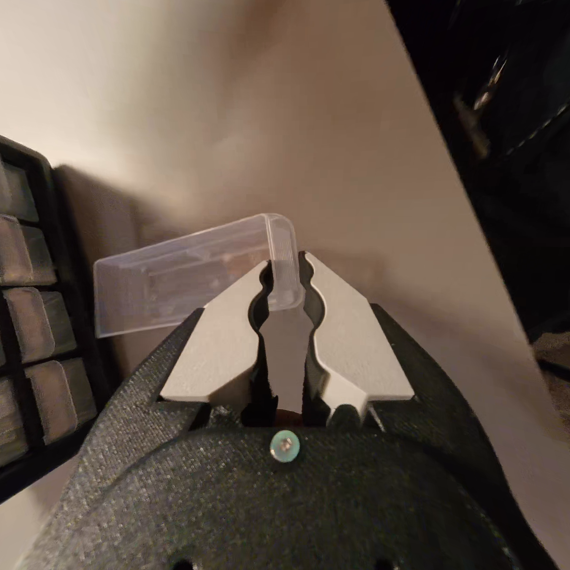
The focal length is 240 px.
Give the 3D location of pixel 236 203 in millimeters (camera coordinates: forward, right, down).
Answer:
(204, -41, -69)

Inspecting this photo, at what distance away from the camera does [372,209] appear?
183mm

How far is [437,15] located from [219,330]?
35.2 centimetres

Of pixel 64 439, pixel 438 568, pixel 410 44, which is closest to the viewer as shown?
pixel 438 568

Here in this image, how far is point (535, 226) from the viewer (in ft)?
0.799

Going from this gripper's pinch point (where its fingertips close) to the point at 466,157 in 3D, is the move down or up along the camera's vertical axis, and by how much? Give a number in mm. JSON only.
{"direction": "up", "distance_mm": 122}

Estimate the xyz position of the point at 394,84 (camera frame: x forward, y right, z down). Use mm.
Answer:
(179, 82, -150)

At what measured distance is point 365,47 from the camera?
0.601 feet

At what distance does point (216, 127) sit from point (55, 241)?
0.581 feet

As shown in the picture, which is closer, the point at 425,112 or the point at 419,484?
the point at 419,484

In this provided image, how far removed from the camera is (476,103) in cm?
23.4

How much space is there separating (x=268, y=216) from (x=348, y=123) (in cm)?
11.2

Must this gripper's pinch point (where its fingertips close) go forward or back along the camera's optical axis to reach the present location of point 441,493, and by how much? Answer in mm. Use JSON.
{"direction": "back", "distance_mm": 109}

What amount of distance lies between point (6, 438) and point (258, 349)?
0.196 meters

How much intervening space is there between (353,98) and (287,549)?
243 millimetres

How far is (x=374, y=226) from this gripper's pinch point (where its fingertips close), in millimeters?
80

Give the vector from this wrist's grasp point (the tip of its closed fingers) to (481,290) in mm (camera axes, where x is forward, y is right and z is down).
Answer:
(17, 139, 20)

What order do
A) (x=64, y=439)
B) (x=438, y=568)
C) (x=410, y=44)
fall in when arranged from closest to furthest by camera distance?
(x=438, y=568) < (x=64, y=439) < (x=410, y=44)

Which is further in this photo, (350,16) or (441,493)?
(350,16)

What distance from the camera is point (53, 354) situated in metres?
0.187

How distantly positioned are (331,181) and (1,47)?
382 mm

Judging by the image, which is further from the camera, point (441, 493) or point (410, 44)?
point (410, 44)

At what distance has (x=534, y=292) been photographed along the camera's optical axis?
0.255 m

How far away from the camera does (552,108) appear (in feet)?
0.634

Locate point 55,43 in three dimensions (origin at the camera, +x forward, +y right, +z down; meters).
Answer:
(0.240, -0.230, -0.242)

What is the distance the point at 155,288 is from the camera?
215mm

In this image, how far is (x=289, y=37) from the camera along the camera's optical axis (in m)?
0.194
